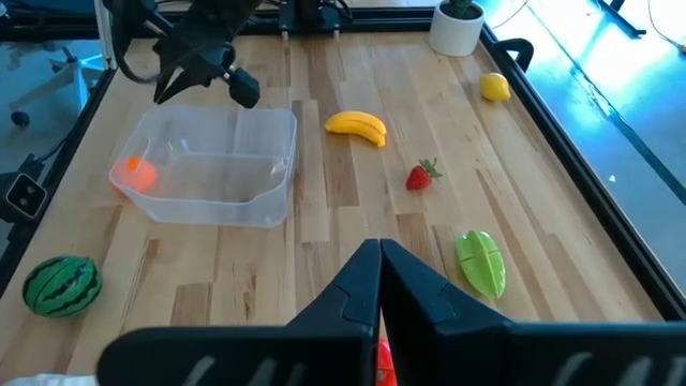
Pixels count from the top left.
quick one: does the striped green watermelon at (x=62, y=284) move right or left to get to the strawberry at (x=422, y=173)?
right
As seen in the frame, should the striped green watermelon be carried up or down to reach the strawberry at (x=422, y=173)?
up
